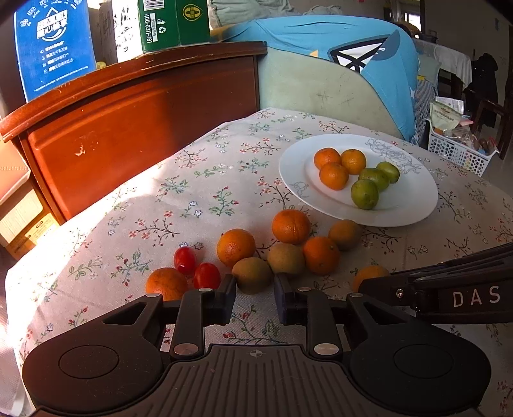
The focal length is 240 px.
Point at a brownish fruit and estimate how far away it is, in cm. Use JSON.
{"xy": [251, 275], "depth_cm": 16.0}
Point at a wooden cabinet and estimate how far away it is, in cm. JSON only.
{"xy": [129, 128], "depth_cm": 29.1}
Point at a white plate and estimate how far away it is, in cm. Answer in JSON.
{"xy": [410, 205], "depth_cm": 22.3}
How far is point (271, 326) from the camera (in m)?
0.151
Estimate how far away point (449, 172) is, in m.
0.278
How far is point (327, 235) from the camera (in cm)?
21.4
